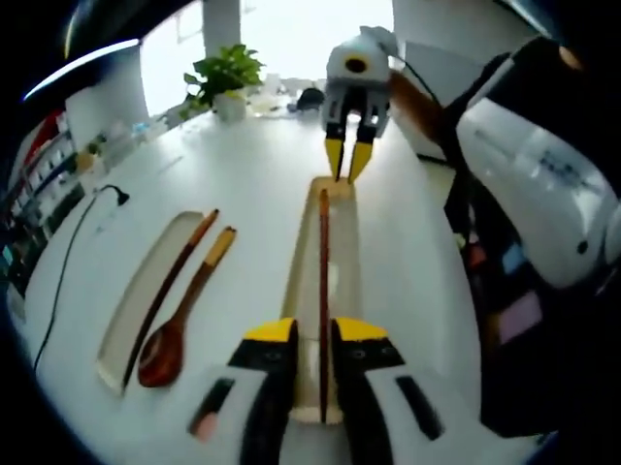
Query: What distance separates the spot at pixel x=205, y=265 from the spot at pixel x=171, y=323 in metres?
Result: About 0.065 m.
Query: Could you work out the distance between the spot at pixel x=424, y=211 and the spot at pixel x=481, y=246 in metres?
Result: About 0.090 m.
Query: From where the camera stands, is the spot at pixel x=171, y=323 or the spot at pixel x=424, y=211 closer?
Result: The spot at pixel x=171, y=323.
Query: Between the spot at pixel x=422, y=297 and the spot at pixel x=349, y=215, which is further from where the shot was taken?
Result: The spot at pixel x=349, y=215.
